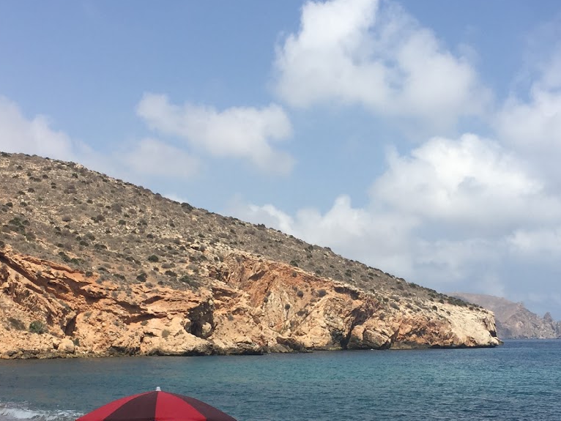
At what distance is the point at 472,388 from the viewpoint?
3966 cm

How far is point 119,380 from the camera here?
129 feet

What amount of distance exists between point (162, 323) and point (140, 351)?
3.39m

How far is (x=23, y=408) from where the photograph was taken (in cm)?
2766

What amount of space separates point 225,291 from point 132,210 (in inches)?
667

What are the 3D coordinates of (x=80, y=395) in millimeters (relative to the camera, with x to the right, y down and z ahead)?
(-9616, 8955, 31918)

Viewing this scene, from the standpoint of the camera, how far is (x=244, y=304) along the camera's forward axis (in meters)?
72.6

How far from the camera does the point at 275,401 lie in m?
31.5

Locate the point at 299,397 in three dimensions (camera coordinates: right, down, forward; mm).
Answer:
(981, 9466, 33160)

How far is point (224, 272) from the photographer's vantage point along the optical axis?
73.5 metres

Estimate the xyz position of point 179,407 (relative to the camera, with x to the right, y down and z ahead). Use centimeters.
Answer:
(-114, 225, 752)

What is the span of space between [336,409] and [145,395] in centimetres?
2271

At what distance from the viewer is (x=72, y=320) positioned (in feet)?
195

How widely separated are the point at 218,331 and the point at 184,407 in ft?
209

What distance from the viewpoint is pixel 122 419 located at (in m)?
7.38

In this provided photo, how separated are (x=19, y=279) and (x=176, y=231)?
78.9 ft

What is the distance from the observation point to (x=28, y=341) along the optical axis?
2183 inches

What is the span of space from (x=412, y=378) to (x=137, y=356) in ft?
92.0
